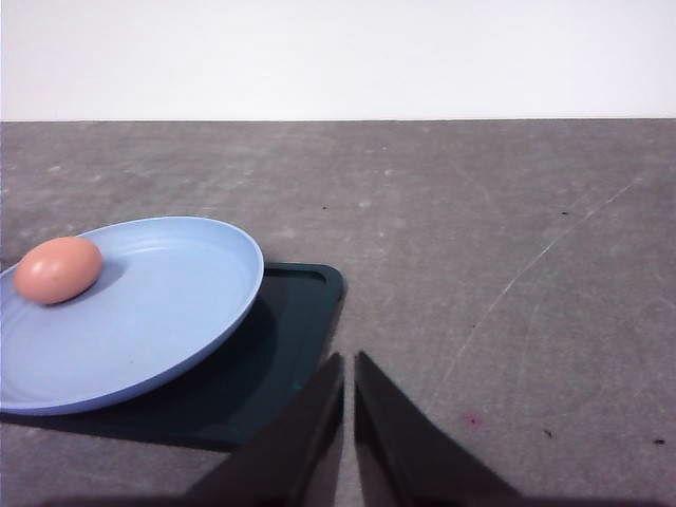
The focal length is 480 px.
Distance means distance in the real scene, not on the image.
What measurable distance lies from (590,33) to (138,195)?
585 mm

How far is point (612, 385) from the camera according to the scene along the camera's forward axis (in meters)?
0.27

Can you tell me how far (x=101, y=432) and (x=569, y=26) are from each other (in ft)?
2.18

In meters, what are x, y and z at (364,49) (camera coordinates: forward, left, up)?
(0.659, -0.024, 0.280)

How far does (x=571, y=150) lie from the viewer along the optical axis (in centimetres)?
57.0

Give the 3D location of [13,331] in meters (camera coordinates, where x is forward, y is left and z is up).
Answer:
(0.324, 0.226, -0.053)

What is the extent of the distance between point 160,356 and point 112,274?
11.4 centimetres

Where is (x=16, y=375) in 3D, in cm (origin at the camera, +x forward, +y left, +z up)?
(29.0, 20.1, -7.5)

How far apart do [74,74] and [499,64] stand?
635 millimetres

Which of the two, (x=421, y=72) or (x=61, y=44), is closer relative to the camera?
(x=421, y=72)

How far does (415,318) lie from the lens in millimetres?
327

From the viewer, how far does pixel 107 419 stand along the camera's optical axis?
10.39 inches

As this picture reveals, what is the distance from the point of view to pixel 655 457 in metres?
0.23

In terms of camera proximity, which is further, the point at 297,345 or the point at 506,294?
the point at 506,294

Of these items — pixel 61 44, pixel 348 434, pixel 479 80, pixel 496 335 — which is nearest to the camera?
pixel 348 434

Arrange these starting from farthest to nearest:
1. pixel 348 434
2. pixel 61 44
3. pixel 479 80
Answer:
pixel 61 44 > pixel 479 80 > pixel 348 434

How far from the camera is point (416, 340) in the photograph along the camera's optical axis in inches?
12.16

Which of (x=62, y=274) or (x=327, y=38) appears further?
(x=327, y=38)

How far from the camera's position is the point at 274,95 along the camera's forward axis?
714mm

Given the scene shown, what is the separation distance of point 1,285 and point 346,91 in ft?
1.64

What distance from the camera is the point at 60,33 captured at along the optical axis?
0.71 metres

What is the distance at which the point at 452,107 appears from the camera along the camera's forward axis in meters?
0.68

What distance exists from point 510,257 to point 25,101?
80.6 cm
